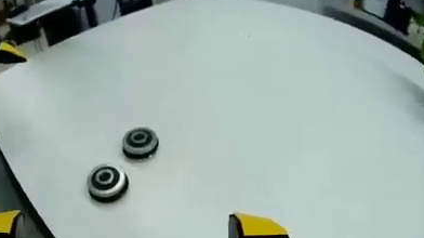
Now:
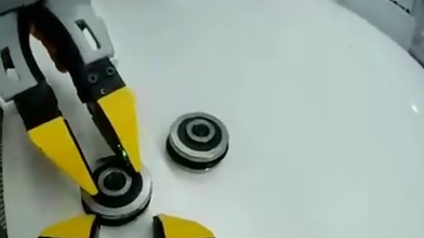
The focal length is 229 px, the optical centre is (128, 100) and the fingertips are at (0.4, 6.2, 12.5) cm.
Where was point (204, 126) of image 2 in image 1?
[141, 134]
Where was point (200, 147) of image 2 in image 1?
[141, 145]
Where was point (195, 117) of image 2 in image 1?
[134, 131]
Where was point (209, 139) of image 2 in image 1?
[145, 139]
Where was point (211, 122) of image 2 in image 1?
[144, 131]
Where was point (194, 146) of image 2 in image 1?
[137, 146]
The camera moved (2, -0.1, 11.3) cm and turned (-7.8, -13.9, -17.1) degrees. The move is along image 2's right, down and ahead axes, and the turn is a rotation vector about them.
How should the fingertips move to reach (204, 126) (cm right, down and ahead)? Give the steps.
In image 1: (141, 134)
Lens distortion: too large to triangulate
Estimated depth ≈ 14.8 cm
Right of the camera ≈ 5.2 cm
Down from the camera ≈ 1.7 cm
From the fingertips = (right, down, depth) - fingertips = (5.2, 1.7, 14.8) - (0.4, 6.2, 12.5) = (4.8, -4.5, 2.3) cm
Between the fingers? no
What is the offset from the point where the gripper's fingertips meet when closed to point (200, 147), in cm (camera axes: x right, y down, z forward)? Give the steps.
In image 1: (141, 145)
Lens distortion: small
With the camera's turn undone = (141, 145) rotated by (7.8, 13.9, 17.1) degrees = (187, 125)
Parallax in y = 125 - 147 = -22 px
Pixels from centre = 125 - 100 = 25 px
Depth = (focal length · move down - pixels from centre · move ahead) / parallax = (229 · (-0.1) - 25 · 11.3) / (-22) = (-22.9 - 282.5) / (-22) = -305.4 / (-22) = 13.9 cm
Right of the camera ≈ 4.6 cm
Down from the camera ≈ 3.0 cm
From the fingertips = (right, down, depth) - fingertips = (4.6, 3.0, 13.9) - (0.4, 6.2, 12.5) = (4.2, -3.2, 1.4) cm
Between the fingers? no
